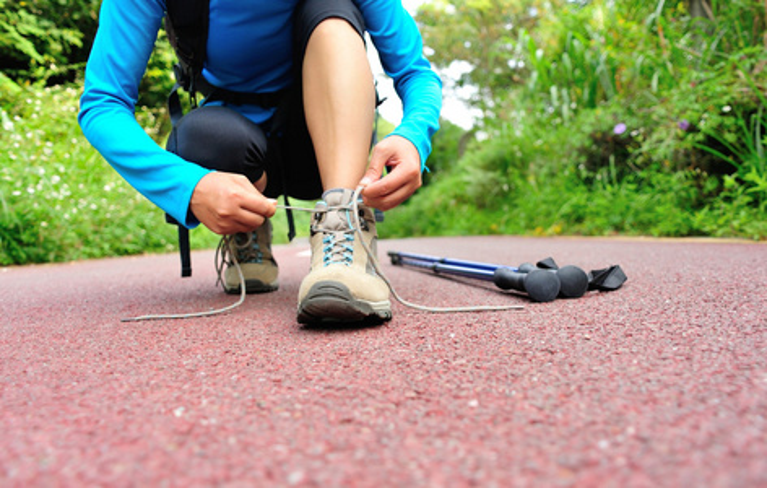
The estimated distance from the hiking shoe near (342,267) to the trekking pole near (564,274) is 30.6 cm.
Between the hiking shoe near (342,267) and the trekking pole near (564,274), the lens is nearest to the hiking shoe.
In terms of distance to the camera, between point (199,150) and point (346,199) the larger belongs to point (199,150).
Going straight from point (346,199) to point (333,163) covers 5.6 cm.
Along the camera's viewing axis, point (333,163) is 82.8 cm out.
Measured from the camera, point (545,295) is 85.3 cm away.
